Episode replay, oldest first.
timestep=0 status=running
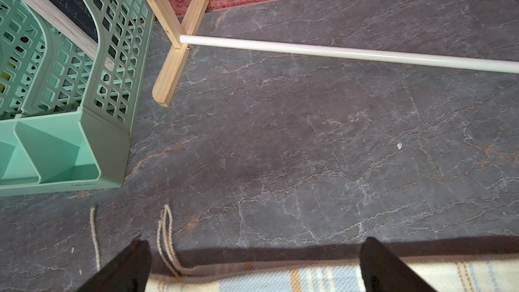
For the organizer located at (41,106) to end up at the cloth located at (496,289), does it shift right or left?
right
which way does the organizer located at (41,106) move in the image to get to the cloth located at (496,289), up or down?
down
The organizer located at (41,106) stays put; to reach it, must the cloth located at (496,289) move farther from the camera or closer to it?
farther
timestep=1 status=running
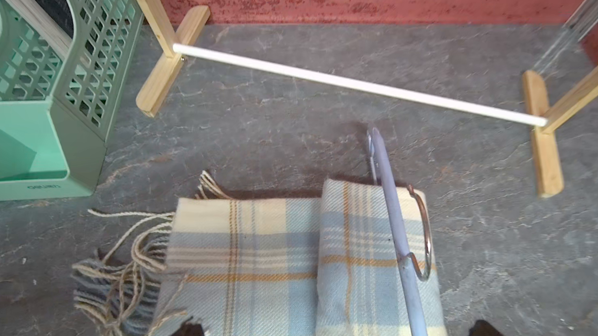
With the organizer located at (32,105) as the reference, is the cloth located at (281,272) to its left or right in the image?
right
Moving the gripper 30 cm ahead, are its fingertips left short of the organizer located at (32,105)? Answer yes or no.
no
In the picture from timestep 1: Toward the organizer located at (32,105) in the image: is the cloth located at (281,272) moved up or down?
up
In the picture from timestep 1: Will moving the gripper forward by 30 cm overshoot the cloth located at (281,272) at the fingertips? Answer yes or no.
yes
